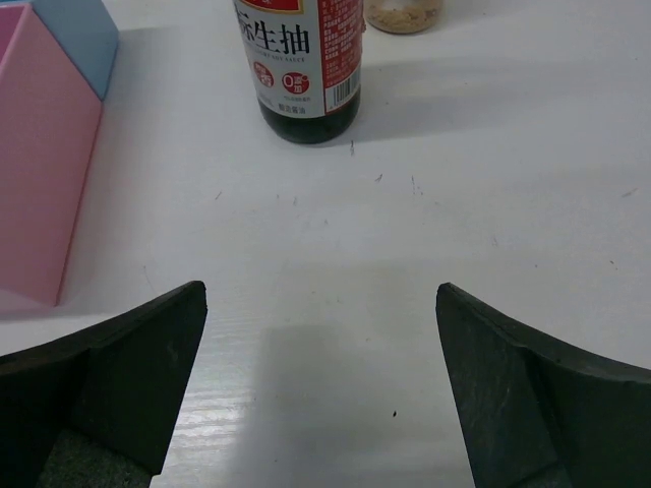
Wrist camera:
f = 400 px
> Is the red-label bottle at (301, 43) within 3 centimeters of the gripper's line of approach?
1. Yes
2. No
2
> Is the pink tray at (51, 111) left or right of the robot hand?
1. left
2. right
1
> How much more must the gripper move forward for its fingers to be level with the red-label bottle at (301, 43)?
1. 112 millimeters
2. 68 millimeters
1
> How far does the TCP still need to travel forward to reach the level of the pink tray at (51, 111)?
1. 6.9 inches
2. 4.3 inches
2
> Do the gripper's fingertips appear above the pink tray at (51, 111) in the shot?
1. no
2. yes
1
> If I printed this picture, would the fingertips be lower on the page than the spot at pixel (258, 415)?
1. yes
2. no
2
